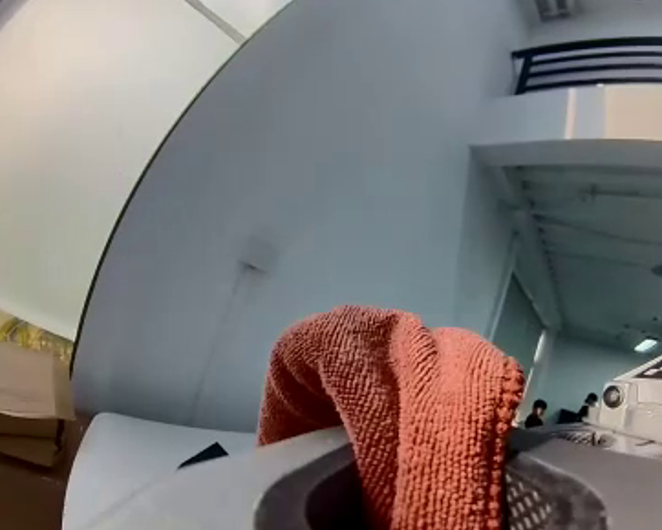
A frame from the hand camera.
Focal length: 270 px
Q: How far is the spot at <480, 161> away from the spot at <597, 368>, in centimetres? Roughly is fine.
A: 413 centimetres
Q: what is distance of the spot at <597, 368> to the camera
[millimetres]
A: 2782 millimetres
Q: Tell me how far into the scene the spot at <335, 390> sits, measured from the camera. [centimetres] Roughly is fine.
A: 8 centimetres
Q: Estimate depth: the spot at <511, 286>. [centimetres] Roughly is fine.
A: 252 centimetres
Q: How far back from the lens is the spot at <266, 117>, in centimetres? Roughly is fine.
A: 78 centimetres
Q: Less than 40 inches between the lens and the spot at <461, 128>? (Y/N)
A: N
